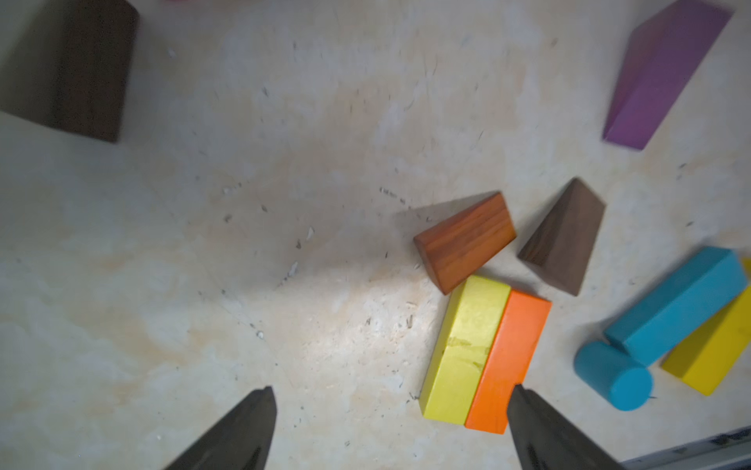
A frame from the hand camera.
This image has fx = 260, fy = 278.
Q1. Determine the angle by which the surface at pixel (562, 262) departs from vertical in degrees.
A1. Around 72 degrees

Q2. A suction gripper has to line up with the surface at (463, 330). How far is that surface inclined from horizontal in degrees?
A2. Around 2 degrees

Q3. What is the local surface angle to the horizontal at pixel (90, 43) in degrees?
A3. Around 82 degrees

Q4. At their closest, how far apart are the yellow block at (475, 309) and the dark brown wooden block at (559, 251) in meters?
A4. Around 0.016m

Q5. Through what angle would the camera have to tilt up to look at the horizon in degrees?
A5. Around 81 degrees

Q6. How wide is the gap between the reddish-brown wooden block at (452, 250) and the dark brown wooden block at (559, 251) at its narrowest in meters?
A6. Around 0.012m

